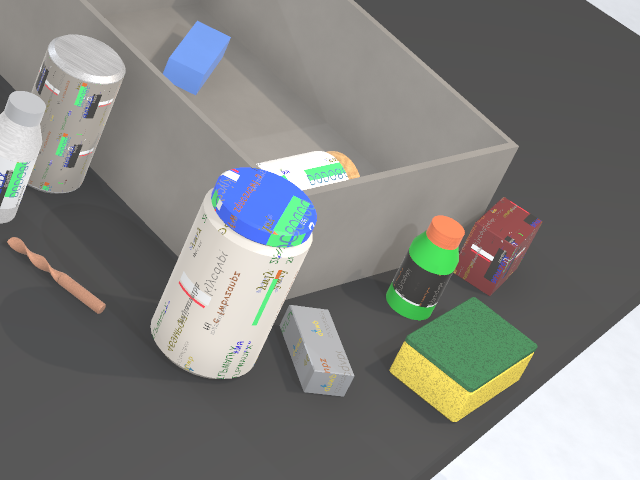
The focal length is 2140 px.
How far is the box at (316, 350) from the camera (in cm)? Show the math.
True size ≈ 4.2 cm
Endpoints: (292, 359), (340, 342)
Size in pixels = √((340 − 292)² + (359 − 342)²) = 51 px
Depth = focal length × true size / size in pixels = 2140 × 4.2 / 51 = 176.2 cm
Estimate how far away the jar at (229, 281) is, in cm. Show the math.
True size ≈ 16.7 cm
Endpoints: (189, 371), (278, 175)
Size in pixels = √((278 − 189)² + (371 − 175)²) = 215 px
Depth = focal length × true size / size in pixels = 2140 × 16.7 / 215 = 166.2 cm
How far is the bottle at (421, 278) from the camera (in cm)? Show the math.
True size ≈ 9.4 cm
Endpoints: (403, 315), (451, 219)
Size in pixels = √((451 − 403)² + (315 − 219)²) = 107 px
Depth = focal length × true size / size in pixels = 2140 × 9.4 / 107 = 188.0 cm
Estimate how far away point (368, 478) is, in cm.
164.7
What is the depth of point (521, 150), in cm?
215.3
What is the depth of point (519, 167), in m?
2.12
